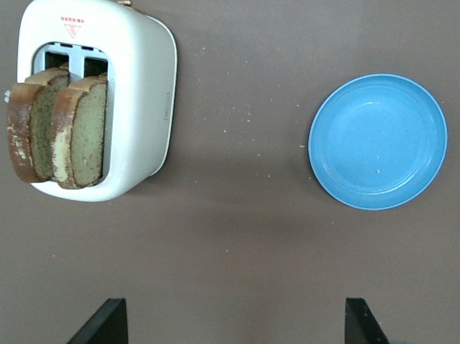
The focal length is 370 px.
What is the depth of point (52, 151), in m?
0.328
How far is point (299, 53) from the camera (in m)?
0.526
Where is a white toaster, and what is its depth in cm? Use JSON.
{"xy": [144, 95], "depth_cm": 41.0}
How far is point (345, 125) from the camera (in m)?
0.540
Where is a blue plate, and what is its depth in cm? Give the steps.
Location: (379, 142)
Edges: (307, 142), (447, 142)
Apparent span = 447 - 307 = 140 px
Real span ≈ 20.0 cm
Distance from the camera = focal length · real span / apparent span = 370 · 20.0 / 140 = 52.9 cm
